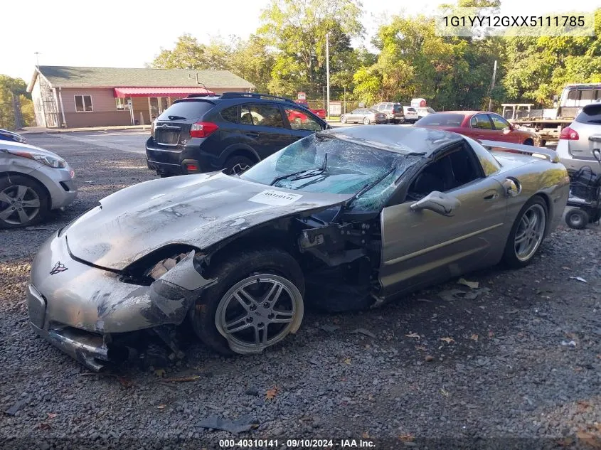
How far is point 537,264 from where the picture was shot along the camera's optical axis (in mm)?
4691

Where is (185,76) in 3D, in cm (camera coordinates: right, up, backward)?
(-1076, 1397, -4356)

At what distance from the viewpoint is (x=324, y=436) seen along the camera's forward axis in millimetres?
2303

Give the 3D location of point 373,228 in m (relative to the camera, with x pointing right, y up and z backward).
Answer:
(0.52, -0.03, -3.28)

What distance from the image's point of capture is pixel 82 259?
291cm

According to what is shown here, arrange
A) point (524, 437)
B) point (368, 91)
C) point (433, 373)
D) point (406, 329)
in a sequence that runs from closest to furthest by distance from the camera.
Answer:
point (524, 437) → point (433, 373) → point (406, 329) → point (368, 91)

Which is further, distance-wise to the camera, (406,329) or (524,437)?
(406,329)

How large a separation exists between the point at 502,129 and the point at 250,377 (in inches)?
458

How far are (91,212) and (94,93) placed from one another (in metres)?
37.9

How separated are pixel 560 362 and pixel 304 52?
49.6 m

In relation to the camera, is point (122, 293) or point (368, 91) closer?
point (122, 293)

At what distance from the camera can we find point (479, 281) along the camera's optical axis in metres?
4.25

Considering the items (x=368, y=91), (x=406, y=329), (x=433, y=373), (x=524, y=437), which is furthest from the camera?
(x=368, y=91)

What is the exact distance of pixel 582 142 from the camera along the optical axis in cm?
768

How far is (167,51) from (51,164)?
5678 centimetres

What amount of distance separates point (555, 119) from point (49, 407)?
1732cm

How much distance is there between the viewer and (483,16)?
1516cm

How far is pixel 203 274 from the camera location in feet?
8.79

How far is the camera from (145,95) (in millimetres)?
38250

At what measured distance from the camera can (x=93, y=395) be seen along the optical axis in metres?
2.57

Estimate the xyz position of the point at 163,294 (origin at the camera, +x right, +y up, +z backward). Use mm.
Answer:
(-759, -385, -2562)

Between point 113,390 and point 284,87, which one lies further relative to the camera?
point 284,87

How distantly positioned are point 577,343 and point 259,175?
8.95 ft
